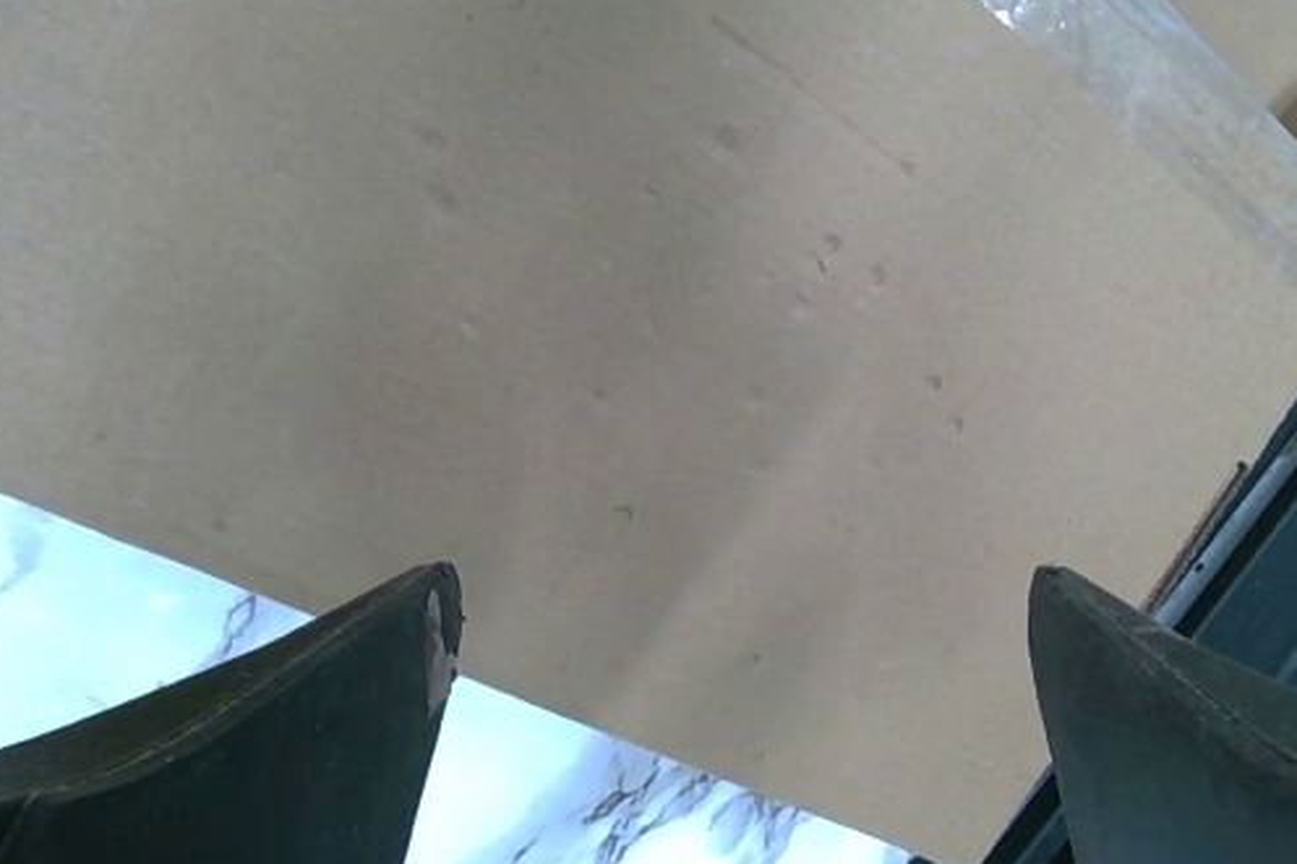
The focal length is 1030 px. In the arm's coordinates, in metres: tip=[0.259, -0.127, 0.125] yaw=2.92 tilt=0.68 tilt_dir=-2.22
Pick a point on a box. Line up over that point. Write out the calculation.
Box: pixel (562, 212)
Spot straight below the gripper: (664, 493)
Offset right in the image ≈ -0.017 m
Offset up in the image ≈ 0.053 m
Image right, in the arm's axes = (cos(yaw), sin(yaw)) = (cos(2.92), sin(2.92)) = (-0.976, 0.220)
Image up, in the arm's axes = (-sin(yaw), cos(yaw)) = (-0.220, -0.976)
Move = offset right × image right + offset up × image up = -0.017 × (-0.976, 0.220) + 0.053 × (-0.220, -0.976) = (0.005, -0.055) m
New position = tip + move = (0.259, -0.127) + (0.005, -0.055) = (0.264, -0.182) m
Distance to move = √(0.005² + (-0.055)²) = 0.055 m
Already lined up (within 0.02 m)? 0.055 ≥ 0.02, so no
